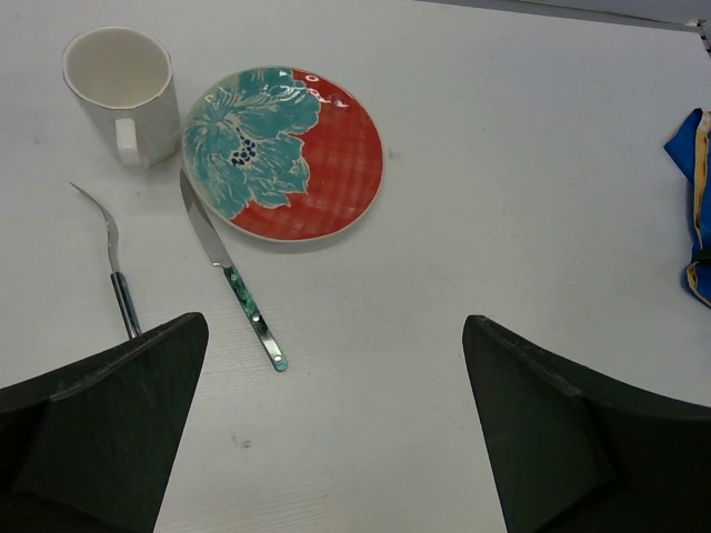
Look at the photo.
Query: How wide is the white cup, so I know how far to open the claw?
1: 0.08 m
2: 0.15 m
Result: 1: 0.08 m
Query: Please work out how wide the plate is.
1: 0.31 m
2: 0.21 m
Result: 2: 0.21 m
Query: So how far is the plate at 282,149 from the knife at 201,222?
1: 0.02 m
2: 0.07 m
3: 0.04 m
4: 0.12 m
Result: 4: 0.12 m
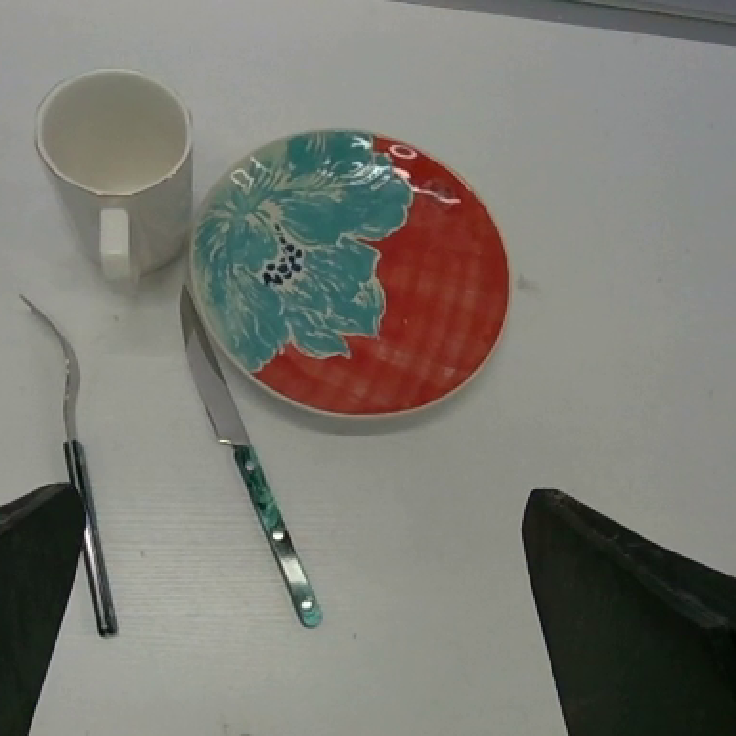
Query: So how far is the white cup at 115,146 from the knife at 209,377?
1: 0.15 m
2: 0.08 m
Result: 1: 0.15 m
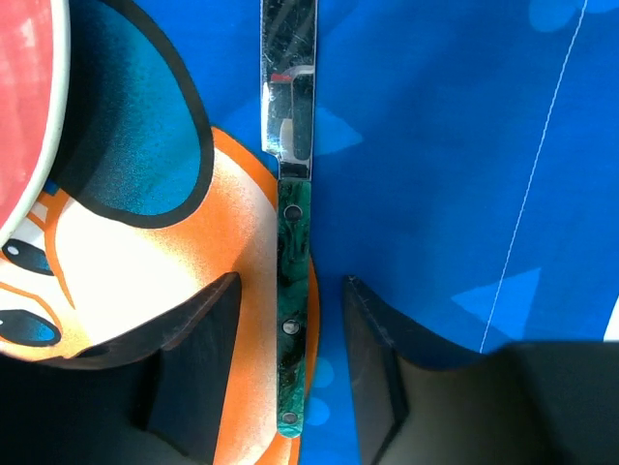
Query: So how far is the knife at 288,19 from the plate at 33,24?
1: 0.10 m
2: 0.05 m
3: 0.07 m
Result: 3: 0.07 m
